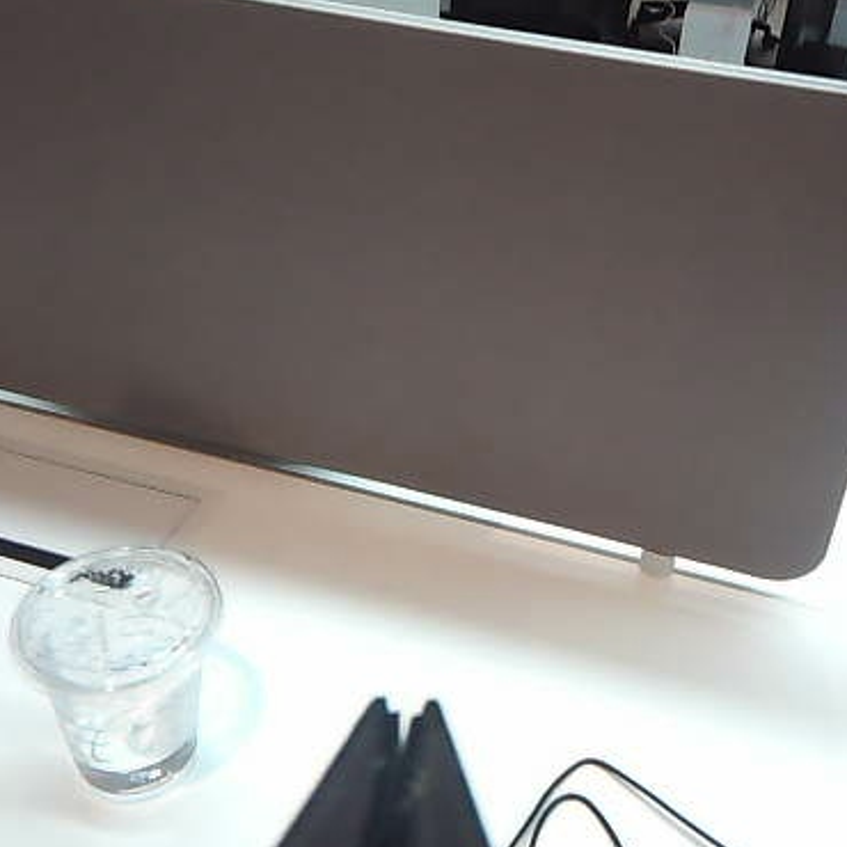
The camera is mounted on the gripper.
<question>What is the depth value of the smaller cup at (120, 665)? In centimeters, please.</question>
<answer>48.4 cm</answer>
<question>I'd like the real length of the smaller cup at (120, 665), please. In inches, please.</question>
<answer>4.9 in</answer>
